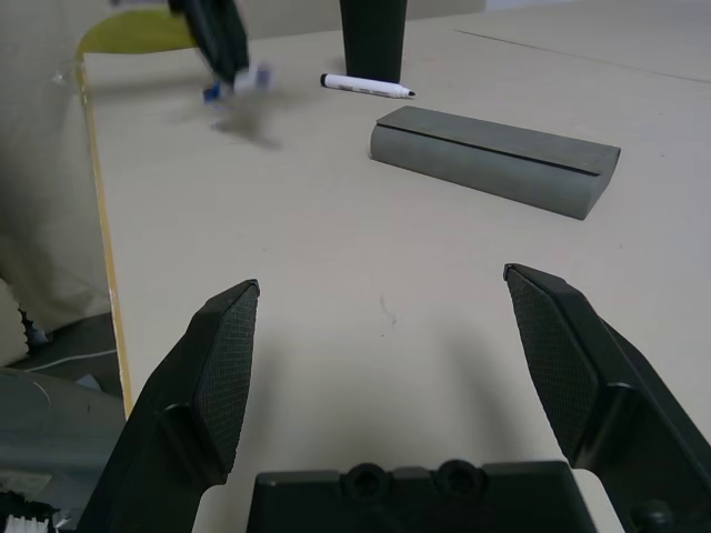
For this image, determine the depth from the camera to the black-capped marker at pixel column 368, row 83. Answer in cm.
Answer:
44.8 cm
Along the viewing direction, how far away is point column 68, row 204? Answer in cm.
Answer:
108.1 cm
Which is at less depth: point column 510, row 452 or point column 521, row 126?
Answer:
Point column 510, row 452
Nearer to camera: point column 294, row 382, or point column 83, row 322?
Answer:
Point column 294, row 382
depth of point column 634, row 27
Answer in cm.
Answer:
72.4 cm
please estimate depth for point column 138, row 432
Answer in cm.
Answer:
7.5 cm
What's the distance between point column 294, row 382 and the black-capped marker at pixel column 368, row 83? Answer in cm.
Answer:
36.0 cm
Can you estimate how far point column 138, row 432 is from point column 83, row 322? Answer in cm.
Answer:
131.5 cm
